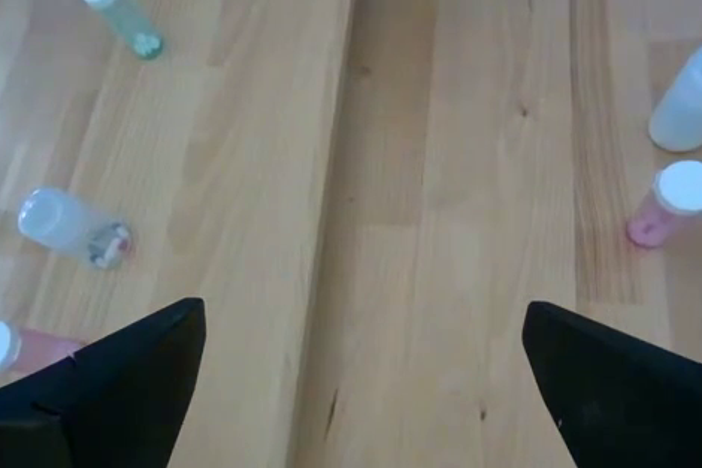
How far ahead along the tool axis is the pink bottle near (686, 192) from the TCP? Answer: 12.9 centimeters
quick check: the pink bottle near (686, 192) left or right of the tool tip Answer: right
